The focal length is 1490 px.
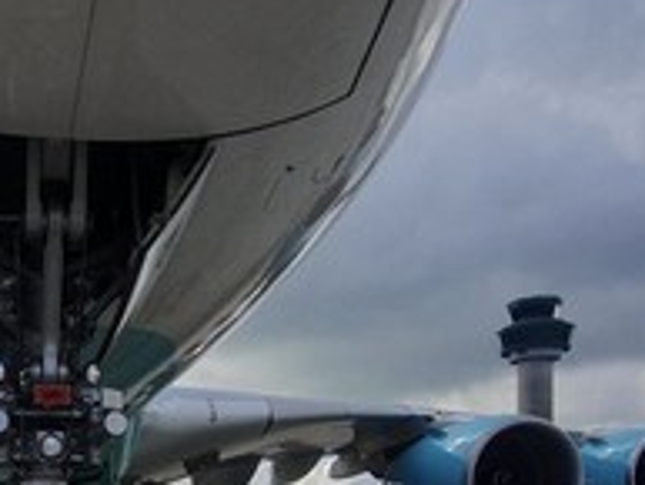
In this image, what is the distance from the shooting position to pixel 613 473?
56.4 ft

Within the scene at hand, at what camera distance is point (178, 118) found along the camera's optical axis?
4121 mm

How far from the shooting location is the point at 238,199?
4.66m

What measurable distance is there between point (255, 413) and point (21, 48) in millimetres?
12760

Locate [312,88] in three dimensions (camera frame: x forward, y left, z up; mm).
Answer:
(4107, 32, 418)

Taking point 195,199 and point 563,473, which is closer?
point 195,199

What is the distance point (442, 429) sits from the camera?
664 inches

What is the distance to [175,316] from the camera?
561 cm

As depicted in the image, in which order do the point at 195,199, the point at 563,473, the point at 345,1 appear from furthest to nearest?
the point at 563,473 → the point at 195,199 → the point at 345,1

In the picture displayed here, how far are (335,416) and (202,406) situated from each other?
1.78 metres

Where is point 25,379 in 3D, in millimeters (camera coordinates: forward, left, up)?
(5091, 1029, -477)

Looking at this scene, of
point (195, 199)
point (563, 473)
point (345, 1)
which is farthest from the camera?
point (563, 473)

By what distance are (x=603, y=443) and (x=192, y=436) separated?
4.95m

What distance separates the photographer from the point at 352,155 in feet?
15.8

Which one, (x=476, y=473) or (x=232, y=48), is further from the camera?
(x=476, y=473)

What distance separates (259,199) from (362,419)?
1249 cm

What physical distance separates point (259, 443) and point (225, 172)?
41.1 ft

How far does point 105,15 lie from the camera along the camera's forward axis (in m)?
3.57

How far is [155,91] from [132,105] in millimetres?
96

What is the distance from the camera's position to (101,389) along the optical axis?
5.10 m

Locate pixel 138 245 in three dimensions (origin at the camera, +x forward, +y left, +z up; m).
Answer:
(5.01, 0.62, -0.01)

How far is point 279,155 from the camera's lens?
14.7 feet

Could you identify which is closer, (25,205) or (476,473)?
(25,205)
